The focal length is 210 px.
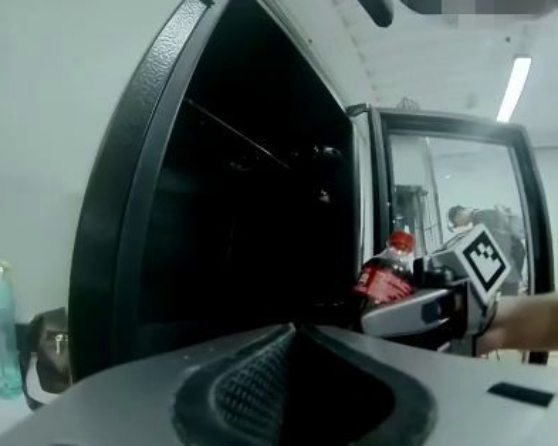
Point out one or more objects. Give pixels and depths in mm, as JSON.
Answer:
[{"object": "tall black fridge", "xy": [249, 222], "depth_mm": 489}]

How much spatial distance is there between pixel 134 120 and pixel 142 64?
0.132 ft

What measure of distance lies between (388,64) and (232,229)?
2615 mm

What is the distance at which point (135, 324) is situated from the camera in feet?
0.32

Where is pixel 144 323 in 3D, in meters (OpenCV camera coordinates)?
(-0.249, 0.185, 0.344)

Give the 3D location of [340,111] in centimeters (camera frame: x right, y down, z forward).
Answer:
(10.9, -20.3, 35.2)

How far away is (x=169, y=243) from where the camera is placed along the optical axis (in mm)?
405

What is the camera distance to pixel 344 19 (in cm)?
149.0

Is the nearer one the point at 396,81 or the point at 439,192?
the point at 439,192

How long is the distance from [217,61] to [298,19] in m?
1.85

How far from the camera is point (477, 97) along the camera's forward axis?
175.5 centimetres

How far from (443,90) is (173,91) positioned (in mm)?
3188

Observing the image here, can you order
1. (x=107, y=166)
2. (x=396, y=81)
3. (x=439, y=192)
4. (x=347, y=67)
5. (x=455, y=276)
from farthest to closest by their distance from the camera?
(x=396, y=81) → (x=347, y=67) → (x=439, y=192) → (x=455, y=276) → (x=107, y=166)

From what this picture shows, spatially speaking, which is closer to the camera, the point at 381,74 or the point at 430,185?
the point at 430,185

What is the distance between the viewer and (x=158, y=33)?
109 millimetres

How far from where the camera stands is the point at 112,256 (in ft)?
0.31

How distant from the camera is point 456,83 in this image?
1.77 meters

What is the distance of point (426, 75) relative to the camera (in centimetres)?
185.0
